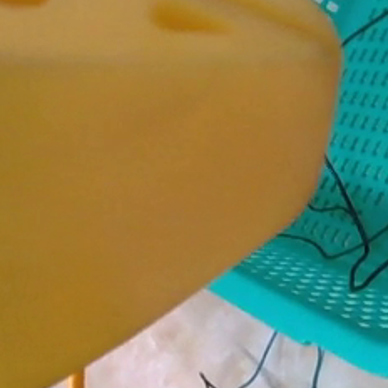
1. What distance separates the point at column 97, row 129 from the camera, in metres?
0.041
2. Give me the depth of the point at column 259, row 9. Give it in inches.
2.2
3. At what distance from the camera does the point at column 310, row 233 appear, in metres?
0.452
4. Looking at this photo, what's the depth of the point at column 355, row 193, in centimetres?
44.1
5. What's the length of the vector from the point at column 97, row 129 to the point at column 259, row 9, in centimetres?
2.2
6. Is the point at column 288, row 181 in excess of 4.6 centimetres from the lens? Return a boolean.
true
